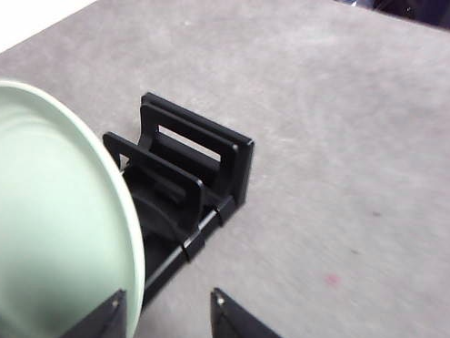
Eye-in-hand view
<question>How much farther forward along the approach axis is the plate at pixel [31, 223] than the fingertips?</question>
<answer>13.4 cm.</answer>
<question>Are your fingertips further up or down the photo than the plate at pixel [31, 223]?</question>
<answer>Down.</answer>
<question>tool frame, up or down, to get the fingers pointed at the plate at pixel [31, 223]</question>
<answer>Down.</answer>
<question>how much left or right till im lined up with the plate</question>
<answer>8.9 cm left.</answer>
